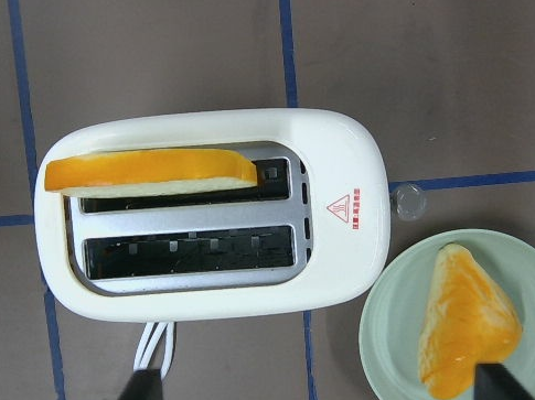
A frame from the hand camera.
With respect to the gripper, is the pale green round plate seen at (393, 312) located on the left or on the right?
right
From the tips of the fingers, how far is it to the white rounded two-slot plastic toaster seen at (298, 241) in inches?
6.3
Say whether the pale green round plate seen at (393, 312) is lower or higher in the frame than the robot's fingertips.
Higher
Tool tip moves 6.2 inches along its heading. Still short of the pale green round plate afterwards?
Yes
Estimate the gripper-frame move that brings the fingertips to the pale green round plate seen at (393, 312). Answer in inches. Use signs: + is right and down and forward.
(3.8, 3.6, 12.5)
